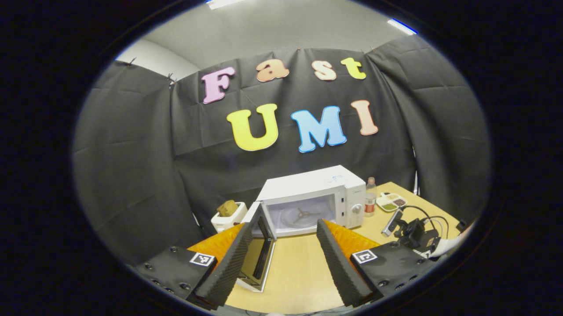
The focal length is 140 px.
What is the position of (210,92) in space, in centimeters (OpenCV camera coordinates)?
(-56.3, -62.5, 90.9)

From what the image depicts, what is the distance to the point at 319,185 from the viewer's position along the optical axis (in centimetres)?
55.8

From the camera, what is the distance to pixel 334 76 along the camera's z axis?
0.910 metres

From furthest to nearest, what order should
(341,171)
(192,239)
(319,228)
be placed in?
(192,239) → (341,171) → (319,228)

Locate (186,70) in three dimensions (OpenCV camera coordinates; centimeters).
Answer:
(-117.4, -128.0, 108.0)

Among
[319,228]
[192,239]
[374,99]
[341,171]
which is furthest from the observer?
[374,99]

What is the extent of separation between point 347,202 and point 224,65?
1.475 m

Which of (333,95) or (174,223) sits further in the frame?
(333,95)

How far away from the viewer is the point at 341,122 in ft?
3.109

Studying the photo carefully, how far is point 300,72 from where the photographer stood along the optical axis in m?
0.911

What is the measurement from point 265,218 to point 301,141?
0.627 m

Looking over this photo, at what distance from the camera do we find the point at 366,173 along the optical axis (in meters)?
0.948

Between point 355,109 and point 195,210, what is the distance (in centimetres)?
157.7

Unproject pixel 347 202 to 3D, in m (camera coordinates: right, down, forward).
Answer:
(0.263, 0.188, 0.487)

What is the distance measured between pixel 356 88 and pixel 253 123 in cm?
93.1

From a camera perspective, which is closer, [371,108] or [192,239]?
[192,239]

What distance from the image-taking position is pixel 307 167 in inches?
38.61

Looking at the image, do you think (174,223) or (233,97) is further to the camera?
(233,97)

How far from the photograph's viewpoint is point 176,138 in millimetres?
852

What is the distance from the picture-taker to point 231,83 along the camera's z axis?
0.924 metres

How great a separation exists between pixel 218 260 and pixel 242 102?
3.457ft

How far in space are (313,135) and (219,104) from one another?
75.0cm

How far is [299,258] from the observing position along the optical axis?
1.412 ft
